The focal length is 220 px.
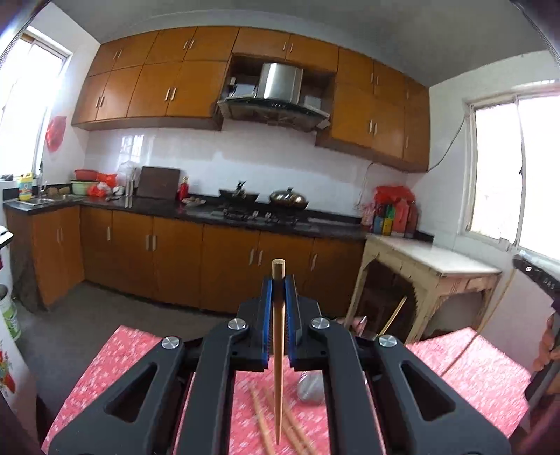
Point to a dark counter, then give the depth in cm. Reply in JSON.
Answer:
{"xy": [210, 214], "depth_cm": 145.1}

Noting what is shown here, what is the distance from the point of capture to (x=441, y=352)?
444 millimetres

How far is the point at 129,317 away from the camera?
112.1 centimetres

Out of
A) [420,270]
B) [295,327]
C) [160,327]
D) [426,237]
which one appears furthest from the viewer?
[426,237]

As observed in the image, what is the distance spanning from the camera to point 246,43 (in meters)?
1.275

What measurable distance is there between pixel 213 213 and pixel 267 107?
0.852 m

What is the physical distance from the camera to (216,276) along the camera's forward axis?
4.603 feet

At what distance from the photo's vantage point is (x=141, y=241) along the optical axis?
128.2 cm

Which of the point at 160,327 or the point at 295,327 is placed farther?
the point at 160,327

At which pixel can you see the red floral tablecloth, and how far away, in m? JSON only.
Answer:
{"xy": [116, 361], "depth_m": 0.278}

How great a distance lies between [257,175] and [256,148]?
24.6 centimetres

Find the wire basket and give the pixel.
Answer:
[310,389]

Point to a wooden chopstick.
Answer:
(278, 350)

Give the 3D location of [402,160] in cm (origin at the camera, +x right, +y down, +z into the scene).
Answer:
(110.7, -60.3, 165.9)

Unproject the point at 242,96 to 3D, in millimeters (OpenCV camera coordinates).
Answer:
(-260, -919, 1300)

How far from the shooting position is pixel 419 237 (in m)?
1.749

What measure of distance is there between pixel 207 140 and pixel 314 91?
3.664ft

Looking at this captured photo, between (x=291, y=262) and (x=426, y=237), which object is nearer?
(x=291, y=262)

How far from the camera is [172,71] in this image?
1243 millimetres

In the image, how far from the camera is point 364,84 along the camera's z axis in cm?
146.2

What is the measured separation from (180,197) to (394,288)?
1.854 meters
